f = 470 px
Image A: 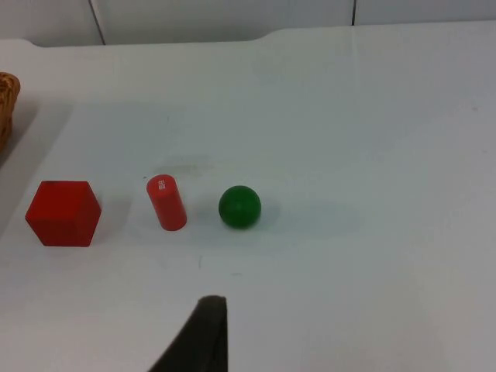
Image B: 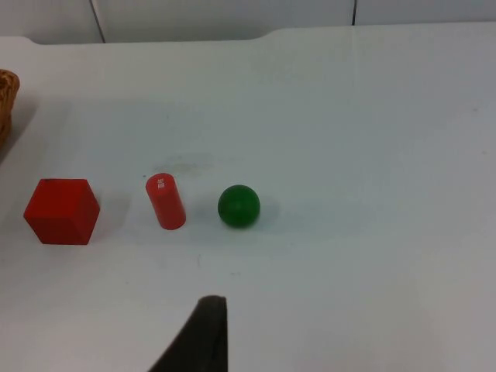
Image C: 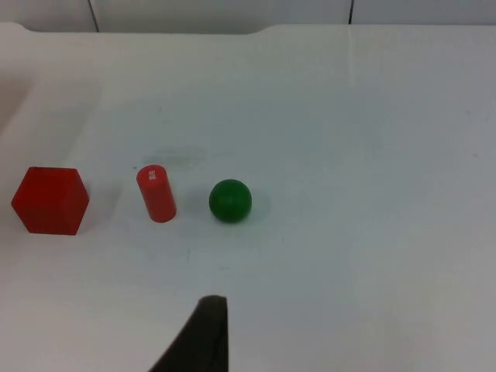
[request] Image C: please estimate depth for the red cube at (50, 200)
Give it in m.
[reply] ~0.448 metres
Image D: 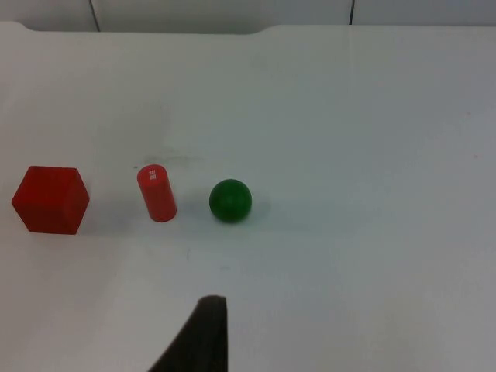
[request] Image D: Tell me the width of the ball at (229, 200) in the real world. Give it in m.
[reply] ~0.043 metres
